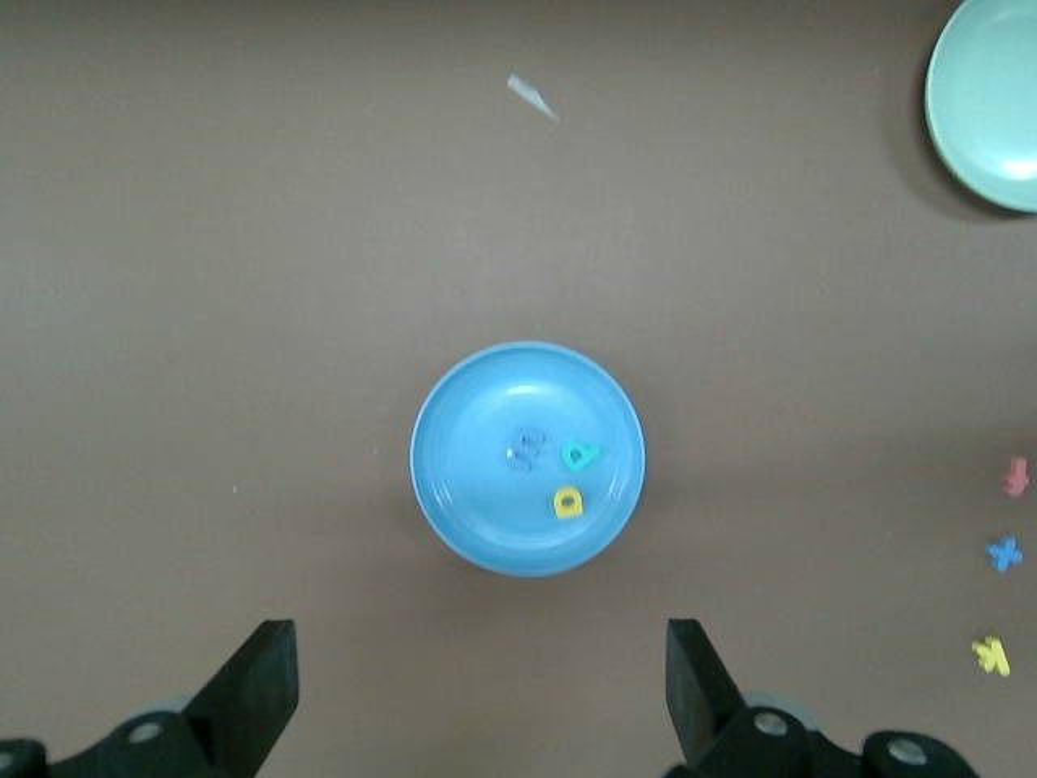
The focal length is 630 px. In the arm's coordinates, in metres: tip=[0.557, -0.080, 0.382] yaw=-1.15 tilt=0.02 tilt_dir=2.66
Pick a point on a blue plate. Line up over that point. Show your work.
Blue plate: pixel (527, 422)
Spot straight below the gripper: (518, 425)
Offset right in the picture ≈ 0.008 m
Offset up in the picture ≈ 0.002 m
Picture right, in the arm's axes = (cos(yaw), sin(yaw)) = (cos(-1.15), sin(-1.15)) = (0.408, -0.913)
Picture up, in the arm's axes = (-sin(yaw), cos(yaw)) = (0.913, 0.408)
Move = offset right × picture right + offset up × picture up = 0.008 × (0.408, -0.913) + 0.002 × (0.913, 0.408) = (0.005, -0.006) m
Target = tip + move = (0.557, -0.080) + (0.005, -0.006) = (0.562, -0.086) m
Length of the move = √(0.005² + (-0.006)²) = 0.008 m
Lined up before the move (within 0.02 m)? 0.008 < 0.02, so yes
